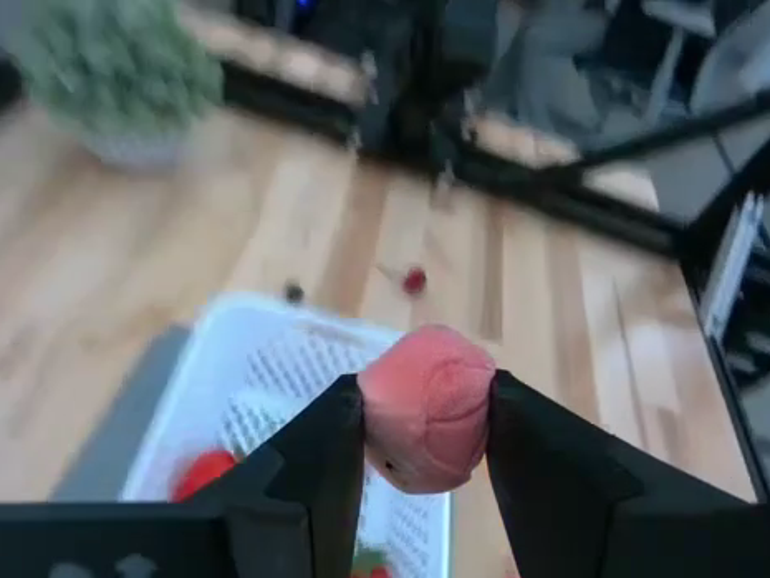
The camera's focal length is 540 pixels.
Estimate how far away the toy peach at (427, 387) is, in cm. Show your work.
Real size ≈ 3.2 cm
Edges: (420, 327), (441, 492)
Size in the image = √((441 - 420)² + (492 - 327)²) = 166 px
Distance = focal length · real size / size in the image = 540 · 3.2 / 166 = 10.4 cm
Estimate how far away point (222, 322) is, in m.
0.315
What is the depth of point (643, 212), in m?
0.658
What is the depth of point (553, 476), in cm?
7.2
